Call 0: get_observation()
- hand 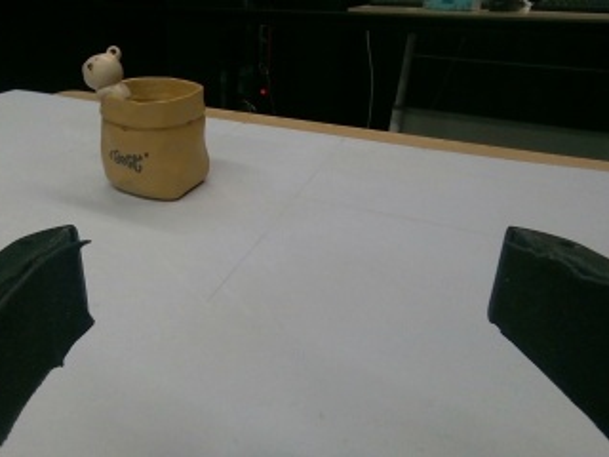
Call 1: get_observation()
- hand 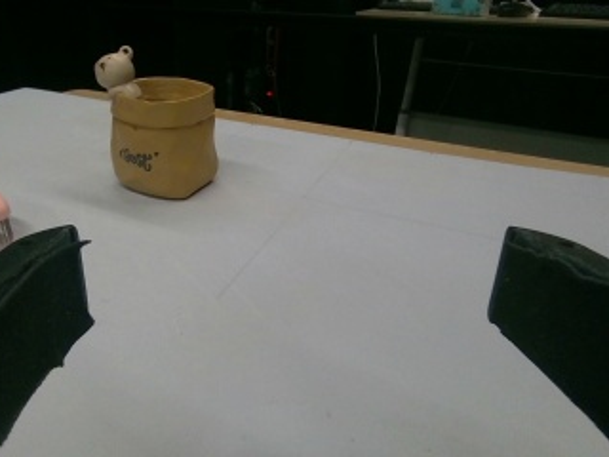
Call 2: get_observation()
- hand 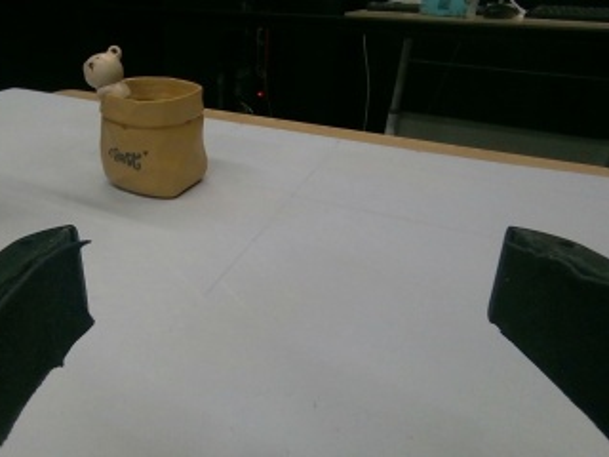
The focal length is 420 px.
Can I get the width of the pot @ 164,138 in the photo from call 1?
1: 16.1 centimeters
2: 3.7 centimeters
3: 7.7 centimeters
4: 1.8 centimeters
3
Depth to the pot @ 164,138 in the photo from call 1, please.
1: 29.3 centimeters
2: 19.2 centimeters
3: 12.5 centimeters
1
